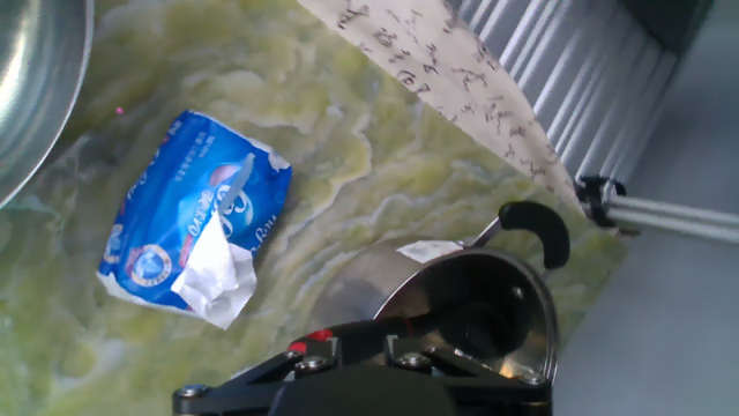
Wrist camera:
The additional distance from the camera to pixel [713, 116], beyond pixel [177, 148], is 19.6 inches.
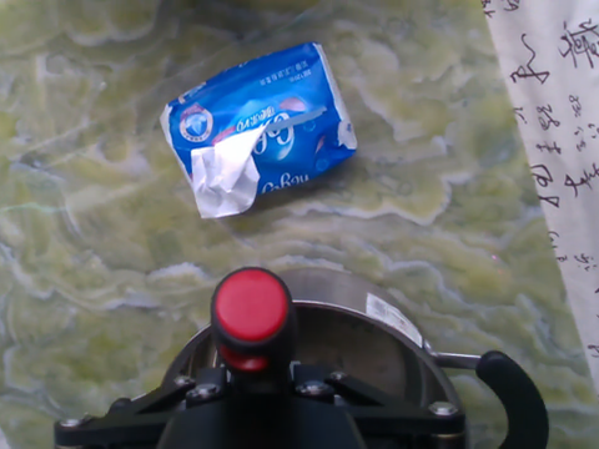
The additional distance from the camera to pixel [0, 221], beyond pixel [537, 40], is 4.3 inches.
